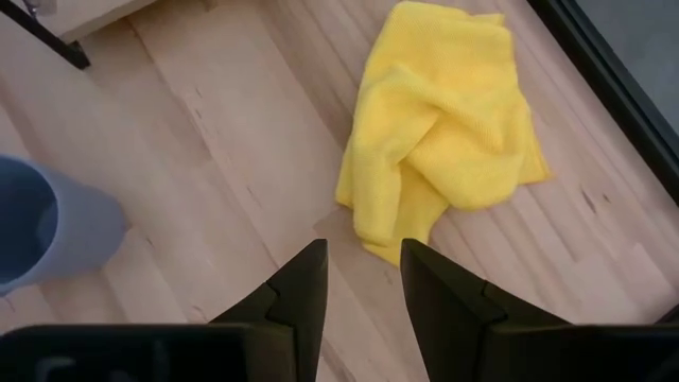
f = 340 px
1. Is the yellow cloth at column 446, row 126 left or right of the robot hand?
right
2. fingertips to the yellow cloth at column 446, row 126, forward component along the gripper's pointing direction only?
225mm
